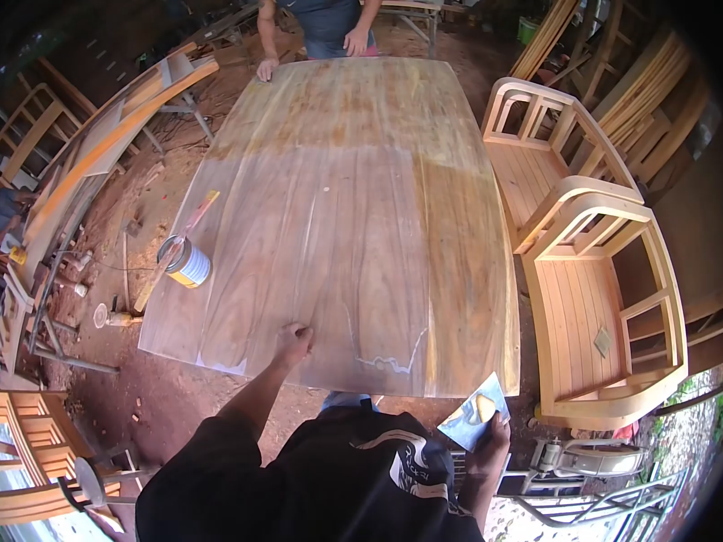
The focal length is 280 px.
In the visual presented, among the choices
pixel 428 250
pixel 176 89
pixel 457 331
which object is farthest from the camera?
pixel 176 89

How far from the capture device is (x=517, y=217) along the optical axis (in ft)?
3.926

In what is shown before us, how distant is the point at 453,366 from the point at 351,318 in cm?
25.5

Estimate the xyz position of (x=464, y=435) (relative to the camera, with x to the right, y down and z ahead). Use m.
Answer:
(0.164, 0.245, 0.350)

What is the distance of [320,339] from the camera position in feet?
1.955

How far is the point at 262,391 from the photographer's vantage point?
41.2 cm

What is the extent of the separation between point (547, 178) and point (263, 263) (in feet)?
5.056

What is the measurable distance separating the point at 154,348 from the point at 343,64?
141.8 centimetres

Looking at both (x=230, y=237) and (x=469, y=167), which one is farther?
(x=469, y=167)

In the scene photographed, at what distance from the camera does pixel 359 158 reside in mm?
807

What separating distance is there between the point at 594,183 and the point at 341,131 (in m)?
0.950

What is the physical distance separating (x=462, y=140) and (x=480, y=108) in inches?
93.83

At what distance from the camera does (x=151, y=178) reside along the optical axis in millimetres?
1973

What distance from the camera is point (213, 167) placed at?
32.61 inches

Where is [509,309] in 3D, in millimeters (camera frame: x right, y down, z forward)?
(369, 89, 616)

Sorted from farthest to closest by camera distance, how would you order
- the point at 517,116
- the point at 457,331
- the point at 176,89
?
1. the point at 517,116
2. the point at 176,89
3. the point at 457,331

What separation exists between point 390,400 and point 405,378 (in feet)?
2.515

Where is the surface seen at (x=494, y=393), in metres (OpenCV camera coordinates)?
(0.212, 0.184, 0.366)

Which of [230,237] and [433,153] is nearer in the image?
[230,237]

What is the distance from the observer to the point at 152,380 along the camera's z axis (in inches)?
48.22

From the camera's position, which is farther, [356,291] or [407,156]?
[407,156]

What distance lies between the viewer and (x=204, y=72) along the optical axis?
1.050m

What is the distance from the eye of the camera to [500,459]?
317 millimetres
